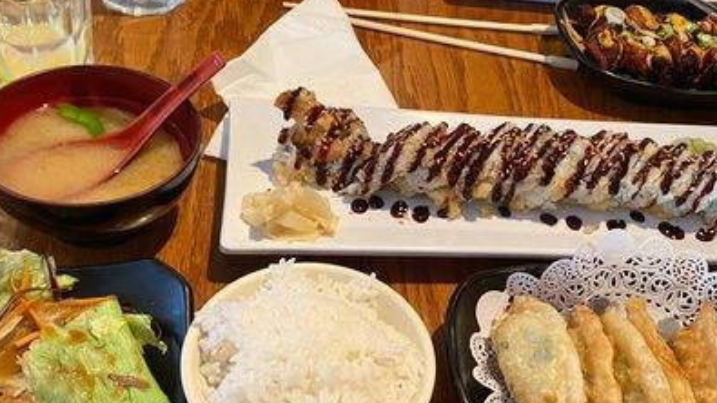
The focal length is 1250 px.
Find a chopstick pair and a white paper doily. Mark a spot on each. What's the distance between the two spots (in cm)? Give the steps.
Chopstick pair: at (458, 42), depth: about 84.8 cm
White paper doily: at (670, 311), depth: about 66.4 cm
Difference across the image: about 20.3 cm
Depth difference = 84.8 - 66.4 = 18.4 cm
Distance = sqrt(difference across the image^2 + depth difference^2) = sqrt(20.3^2 + 18.4^2) = 27.4 cm
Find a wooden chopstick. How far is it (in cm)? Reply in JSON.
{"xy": [447, 20], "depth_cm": 86.4}
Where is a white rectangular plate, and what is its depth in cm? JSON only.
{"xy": [476, 224], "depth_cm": 70.5}
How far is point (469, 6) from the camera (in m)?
0.895
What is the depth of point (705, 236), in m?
0.729
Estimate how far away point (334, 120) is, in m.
0.707
